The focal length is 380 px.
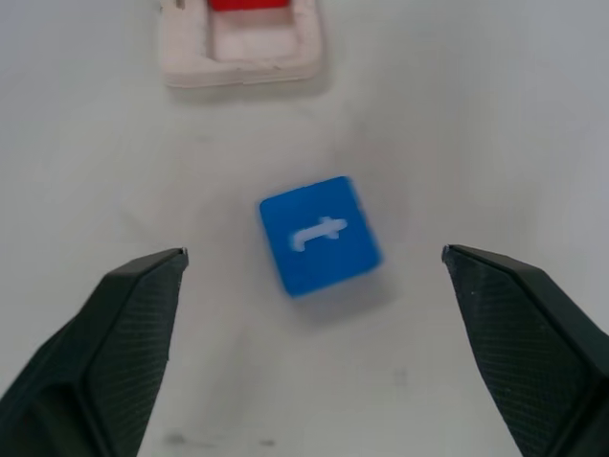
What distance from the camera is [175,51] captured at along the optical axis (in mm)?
146

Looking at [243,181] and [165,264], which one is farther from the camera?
[243,181]

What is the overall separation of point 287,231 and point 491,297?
0.064m

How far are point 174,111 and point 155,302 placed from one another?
0.094 m

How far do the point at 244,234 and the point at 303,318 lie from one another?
0.035m

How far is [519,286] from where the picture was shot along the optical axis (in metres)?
0.072

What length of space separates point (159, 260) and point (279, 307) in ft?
0.161

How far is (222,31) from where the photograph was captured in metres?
0.151

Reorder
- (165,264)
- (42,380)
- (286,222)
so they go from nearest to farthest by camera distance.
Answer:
(42,380) → (165,264) → (286,222)

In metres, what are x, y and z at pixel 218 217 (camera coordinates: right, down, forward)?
(-0.031, -0.004, 0.134)

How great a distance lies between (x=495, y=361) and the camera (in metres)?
0.080

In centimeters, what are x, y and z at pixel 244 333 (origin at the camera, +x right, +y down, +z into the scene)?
(-1.9, 3.4, 12.2)

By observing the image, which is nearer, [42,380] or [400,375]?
[42,380]

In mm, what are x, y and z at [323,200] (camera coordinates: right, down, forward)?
(6, -9, 128)

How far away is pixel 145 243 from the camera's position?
0.132 meters

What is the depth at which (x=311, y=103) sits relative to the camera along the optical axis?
15.1cm

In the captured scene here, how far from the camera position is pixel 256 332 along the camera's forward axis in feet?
0.402

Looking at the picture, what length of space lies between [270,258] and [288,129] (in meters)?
0.052

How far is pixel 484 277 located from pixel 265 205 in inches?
2.77

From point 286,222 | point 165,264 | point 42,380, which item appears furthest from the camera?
point 286,222

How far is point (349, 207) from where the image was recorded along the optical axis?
0.128 m

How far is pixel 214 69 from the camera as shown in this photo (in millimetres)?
145

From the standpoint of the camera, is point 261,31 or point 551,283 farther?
point 261,31
